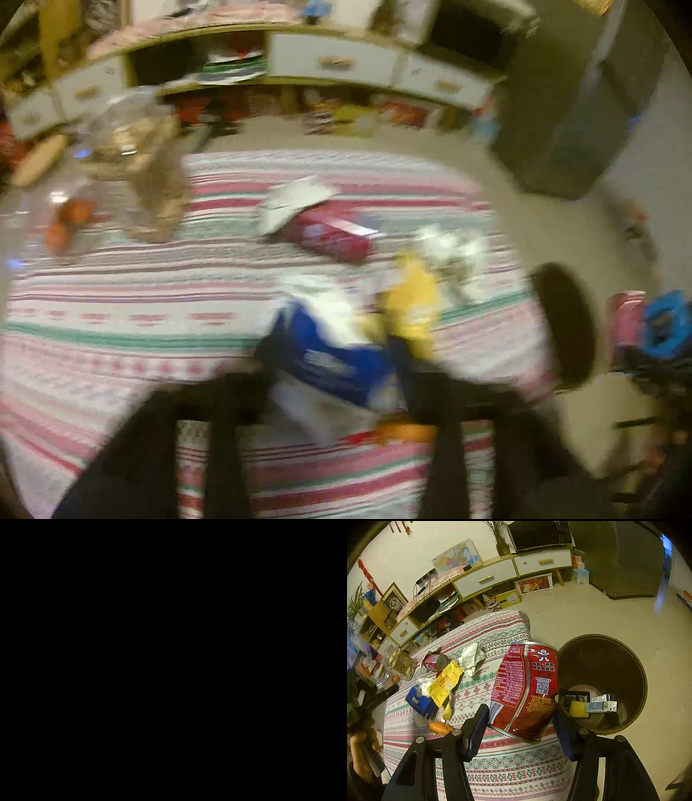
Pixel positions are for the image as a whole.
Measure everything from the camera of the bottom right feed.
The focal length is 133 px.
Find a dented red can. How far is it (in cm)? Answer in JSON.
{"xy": [525, 689], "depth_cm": 9.8}
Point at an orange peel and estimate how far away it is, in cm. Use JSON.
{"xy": [440, 728], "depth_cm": 23.8}
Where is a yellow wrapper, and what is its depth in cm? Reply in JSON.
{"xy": [446, 682], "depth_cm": 30.0}
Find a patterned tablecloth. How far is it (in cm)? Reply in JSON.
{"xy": [498, 769], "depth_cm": 19.1}
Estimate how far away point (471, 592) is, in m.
0.857
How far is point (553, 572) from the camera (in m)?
0.885
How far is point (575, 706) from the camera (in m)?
0.472
